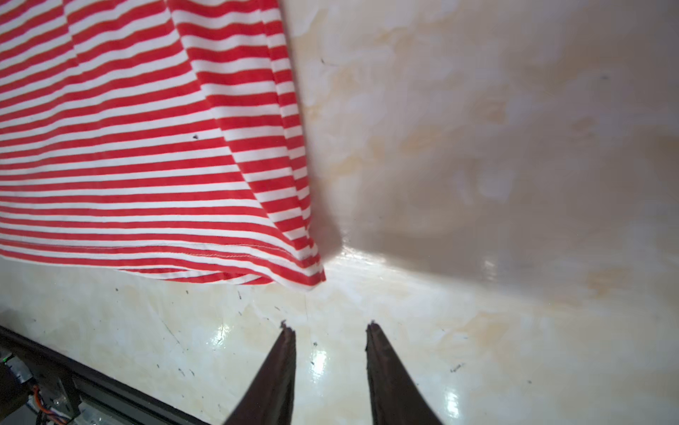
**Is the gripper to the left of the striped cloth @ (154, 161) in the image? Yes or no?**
No

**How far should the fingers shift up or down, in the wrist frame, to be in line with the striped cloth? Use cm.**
4.5 centimeters up

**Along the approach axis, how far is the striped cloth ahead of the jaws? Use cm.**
8.0 centimeters

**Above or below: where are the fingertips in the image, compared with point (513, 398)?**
Above

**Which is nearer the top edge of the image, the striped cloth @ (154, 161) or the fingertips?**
The striped cloth @ (154, 161)

